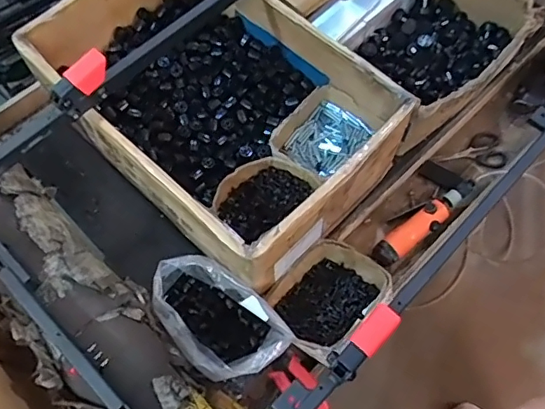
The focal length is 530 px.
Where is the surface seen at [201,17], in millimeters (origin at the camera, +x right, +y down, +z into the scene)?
(-126, -332, 943)

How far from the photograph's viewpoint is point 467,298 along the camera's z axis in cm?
148.9

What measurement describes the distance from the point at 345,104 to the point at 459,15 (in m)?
0.331

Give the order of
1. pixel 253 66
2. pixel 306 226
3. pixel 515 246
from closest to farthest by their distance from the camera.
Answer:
pixel 306 226 → pixel 253 66 → pixel 515 246

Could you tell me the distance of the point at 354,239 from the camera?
2.901 ft

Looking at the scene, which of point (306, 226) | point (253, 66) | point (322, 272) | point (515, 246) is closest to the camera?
point (306, 226)

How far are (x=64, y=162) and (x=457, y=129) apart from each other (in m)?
0.697

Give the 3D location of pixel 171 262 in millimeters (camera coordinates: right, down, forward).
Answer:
(-134, 78, 709)

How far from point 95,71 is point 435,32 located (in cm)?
63.9

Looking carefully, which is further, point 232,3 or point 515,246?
point 515,246

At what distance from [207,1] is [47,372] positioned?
658 mm

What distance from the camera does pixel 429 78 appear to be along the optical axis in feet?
3.089

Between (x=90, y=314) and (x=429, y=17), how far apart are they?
777 mm

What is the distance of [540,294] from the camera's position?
1.486m

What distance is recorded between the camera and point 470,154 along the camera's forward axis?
0.941 m

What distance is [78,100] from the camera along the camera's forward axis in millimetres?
687

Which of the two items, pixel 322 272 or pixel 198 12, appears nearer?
pixel 322 272

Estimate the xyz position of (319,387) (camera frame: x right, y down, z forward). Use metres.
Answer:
(0.048, 0.186, 0.538)

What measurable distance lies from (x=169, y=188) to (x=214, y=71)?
12.78 inches

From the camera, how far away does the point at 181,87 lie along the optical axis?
3.029 ft

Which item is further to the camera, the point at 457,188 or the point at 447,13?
the point at 447,13

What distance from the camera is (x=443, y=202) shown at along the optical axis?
33.88 inches

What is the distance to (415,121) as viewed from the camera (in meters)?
0.828
